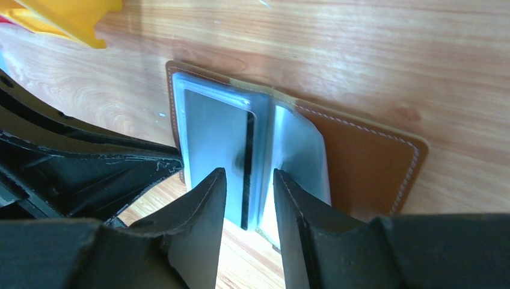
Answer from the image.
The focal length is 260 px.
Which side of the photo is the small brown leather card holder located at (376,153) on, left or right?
Right.

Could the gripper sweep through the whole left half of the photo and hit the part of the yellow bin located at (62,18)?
Yes.

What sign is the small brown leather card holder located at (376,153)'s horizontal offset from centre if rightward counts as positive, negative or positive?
Positive.

